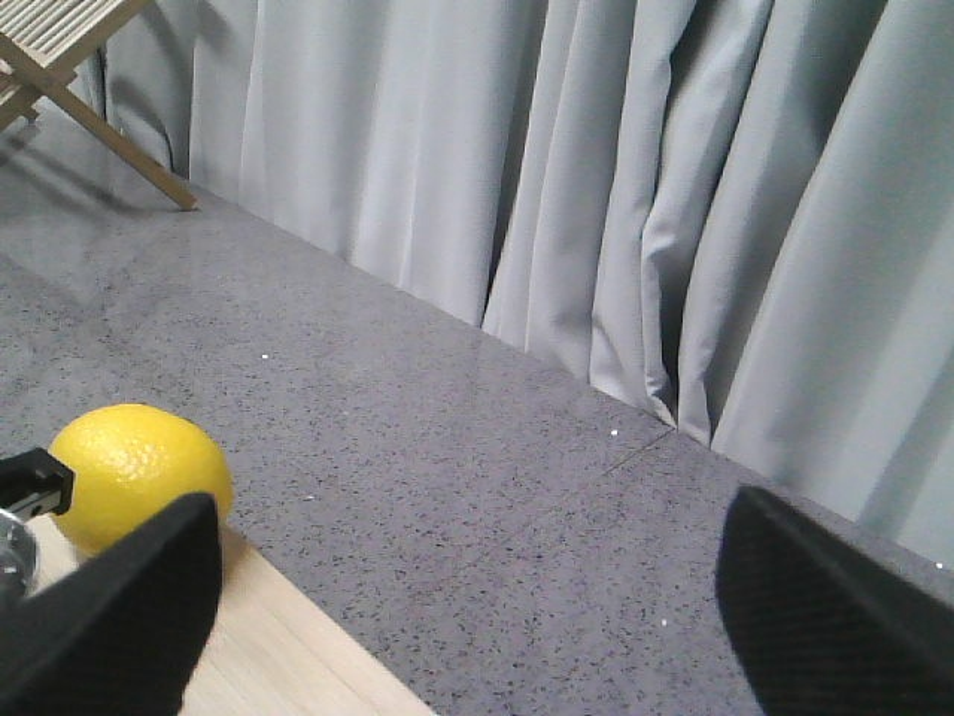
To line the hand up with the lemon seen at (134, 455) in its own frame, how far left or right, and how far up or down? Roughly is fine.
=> The gripper should go 5 in to the left and 3 in down.
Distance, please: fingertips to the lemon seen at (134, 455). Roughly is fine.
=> Close to 9 in.
